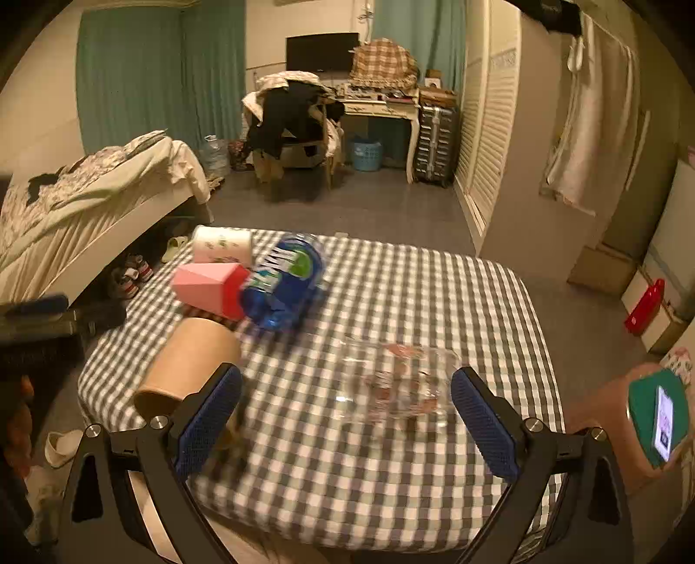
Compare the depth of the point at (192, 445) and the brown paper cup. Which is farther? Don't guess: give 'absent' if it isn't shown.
brown paper cup
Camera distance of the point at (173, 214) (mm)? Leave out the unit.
1555
